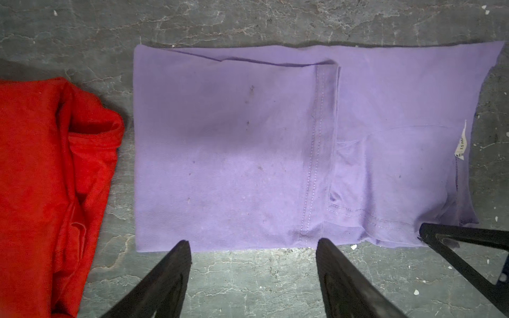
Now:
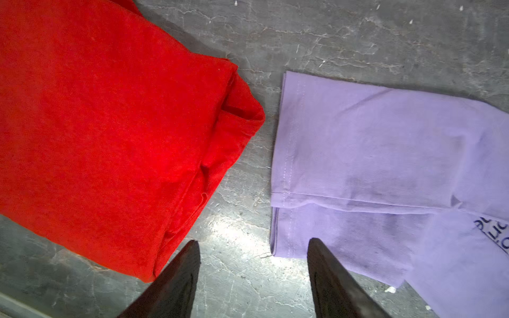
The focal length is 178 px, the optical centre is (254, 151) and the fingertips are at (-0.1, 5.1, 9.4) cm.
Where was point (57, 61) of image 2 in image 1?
out of view
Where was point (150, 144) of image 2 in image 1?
[9, 191]
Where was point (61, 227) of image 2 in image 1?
out of view
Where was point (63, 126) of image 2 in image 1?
out of view
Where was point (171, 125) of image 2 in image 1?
[18, 165]
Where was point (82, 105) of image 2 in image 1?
out of view
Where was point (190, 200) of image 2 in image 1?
[71, 233]
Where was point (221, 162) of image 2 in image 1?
[93, 184]
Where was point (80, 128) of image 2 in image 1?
out of view
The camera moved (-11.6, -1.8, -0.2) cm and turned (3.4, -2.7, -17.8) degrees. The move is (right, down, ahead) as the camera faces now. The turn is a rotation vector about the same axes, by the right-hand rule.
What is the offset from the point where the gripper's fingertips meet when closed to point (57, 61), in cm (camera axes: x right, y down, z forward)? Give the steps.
Match in image 1: out of view, so can't triangulate
Estimated depth ≈ 15.0 cm
Right of the camera ≈ -16.7 cm
Down from the camera ≈ -7.1 cm
From the fingertips = (right, down, depth) - fingertips = (-16.7, -7.1, 15.0) - (-0.1, 5.1, 9.4) = (-16.6, -12.2, 5.6) cm
Is that point where the fingertips would close? no
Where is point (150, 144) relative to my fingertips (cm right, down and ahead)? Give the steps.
Match in image 1: (9, 191)
Lens distortion: small
With the camera's turn undone = (9, 191) rotated by (-3.4, 2.7, 17.8) degrees = (29, 128)
Disparity in x = 29 - 150 = -121 px
Pixels from centre = 29 - 254 = -225 px
Depth = (focal length × move right - pixels from centre × move ahead) / disparity = (178 × (-11.6) - (-225) × (-0.2)) / (-121) = (-2064.8 - 45) / (-121) = -2109.8 / (-121) = 17.4 cm
Right of the camera = (x - centre x) × depth / focal length = (150 - 254) × 17.4 / 178 = -10.2 cm
Down from the camera = (y - centre y) × depth / focal length = (144 - 151) × 17.4 / 178 = -0.7 cm
From the fingertips = (right, down, depth) - fingertips = (-10.2, -0.7, 17.4) - (-0.1, 5.1, 9.4) = (-10.1, -5.8, 8.0) cm
Is that point where the fingertips would close? no
